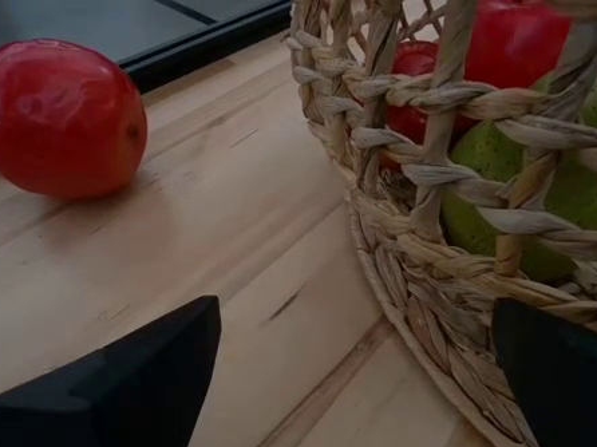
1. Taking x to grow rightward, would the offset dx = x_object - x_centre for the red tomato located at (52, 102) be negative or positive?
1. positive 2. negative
2
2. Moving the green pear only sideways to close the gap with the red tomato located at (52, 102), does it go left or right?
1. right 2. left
2
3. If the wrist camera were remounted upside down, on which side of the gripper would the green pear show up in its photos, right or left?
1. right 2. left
2
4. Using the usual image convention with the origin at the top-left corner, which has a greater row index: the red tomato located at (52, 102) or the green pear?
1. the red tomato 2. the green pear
2
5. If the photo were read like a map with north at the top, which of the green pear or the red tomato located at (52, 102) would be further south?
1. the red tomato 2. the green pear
2
